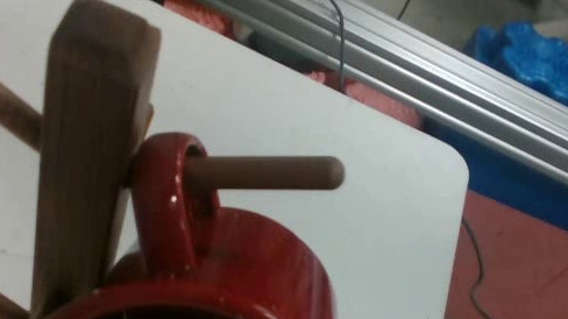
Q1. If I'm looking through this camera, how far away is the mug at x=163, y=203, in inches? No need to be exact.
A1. ~8 inches

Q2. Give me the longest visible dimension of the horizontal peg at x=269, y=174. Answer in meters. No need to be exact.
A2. ~0.05 meters

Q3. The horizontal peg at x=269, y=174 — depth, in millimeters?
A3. ~193 millimeters

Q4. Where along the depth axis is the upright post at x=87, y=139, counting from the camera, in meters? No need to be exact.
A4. ~0.19 meters

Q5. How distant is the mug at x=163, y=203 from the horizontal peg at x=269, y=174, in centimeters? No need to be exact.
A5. ~3 centimeters

